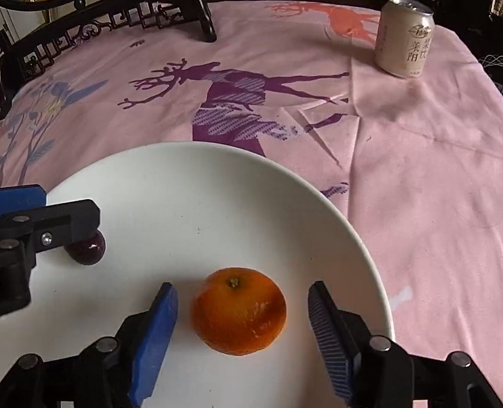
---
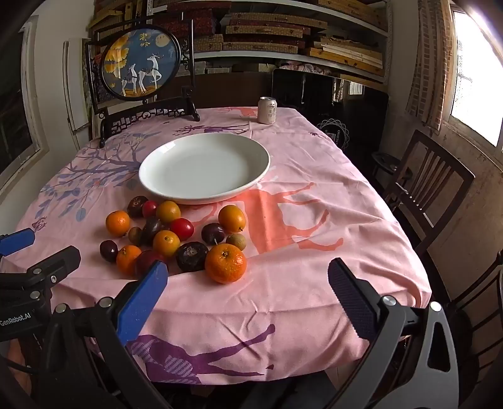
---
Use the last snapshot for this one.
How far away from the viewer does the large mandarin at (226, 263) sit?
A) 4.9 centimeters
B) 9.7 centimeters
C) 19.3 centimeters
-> C
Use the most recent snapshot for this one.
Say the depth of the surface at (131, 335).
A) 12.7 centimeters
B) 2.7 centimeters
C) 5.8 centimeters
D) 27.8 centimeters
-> C
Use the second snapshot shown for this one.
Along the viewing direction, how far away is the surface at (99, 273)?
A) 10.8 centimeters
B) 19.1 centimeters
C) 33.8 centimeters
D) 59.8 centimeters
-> B
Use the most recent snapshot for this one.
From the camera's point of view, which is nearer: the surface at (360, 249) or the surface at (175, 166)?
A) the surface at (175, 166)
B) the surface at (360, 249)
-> B
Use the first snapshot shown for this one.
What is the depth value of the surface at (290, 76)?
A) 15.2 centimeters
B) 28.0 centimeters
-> B
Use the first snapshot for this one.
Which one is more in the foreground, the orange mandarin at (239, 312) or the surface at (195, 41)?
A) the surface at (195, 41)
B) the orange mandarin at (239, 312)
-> B
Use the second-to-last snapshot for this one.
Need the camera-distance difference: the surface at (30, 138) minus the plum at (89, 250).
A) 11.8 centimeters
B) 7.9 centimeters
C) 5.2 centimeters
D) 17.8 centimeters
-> A
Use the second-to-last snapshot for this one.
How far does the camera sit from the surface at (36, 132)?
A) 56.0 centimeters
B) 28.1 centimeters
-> B
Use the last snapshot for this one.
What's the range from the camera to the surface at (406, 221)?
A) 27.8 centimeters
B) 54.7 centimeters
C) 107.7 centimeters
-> C
